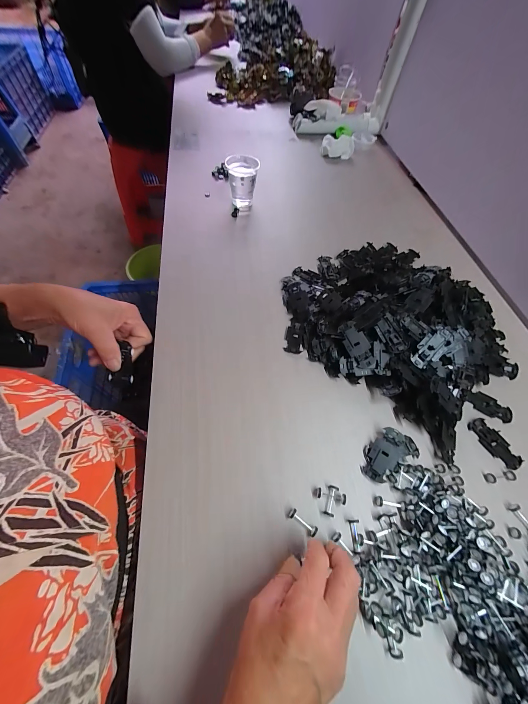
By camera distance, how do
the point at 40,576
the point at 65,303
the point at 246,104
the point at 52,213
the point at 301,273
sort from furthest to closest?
the point at 52,213 → the point at 246,104 → the point at 301,273 → the point at 65,303 → the point at 40,576

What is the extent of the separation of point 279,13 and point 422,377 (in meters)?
1.587

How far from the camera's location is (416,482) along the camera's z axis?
0.298 m

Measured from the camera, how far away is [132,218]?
1387 millimetres

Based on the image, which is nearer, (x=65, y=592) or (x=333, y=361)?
(x=65, y=592)

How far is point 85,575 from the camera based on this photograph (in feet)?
0.599

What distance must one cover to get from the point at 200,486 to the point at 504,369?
1.491 ft

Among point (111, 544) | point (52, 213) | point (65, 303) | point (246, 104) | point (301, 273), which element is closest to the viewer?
point (111, 544)

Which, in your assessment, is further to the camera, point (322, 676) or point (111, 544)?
point (111, 544)

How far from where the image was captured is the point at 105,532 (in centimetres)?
21.7

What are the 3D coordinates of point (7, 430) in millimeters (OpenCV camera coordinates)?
(-193, 59, 189)

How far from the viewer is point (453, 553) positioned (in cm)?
26.1

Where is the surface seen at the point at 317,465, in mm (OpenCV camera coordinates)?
(65, 136, 307)

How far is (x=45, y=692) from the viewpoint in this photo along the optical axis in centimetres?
14.1

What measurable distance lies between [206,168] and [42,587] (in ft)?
2.426

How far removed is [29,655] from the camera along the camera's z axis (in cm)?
14.0

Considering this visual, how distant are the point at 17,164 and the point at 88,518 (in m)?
2.540

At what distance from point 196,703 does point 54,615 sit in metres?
0.151

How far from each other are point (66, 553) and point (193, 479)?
0.447ft

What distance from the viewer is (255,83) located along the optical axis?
810 mm

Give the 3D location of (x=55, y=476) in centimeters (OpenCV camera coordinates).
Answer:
(-15.9, 9.6, 19.3)

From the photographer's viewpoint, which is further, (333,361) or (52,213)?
(52,213)

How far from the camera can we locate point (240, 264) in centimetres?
54.4
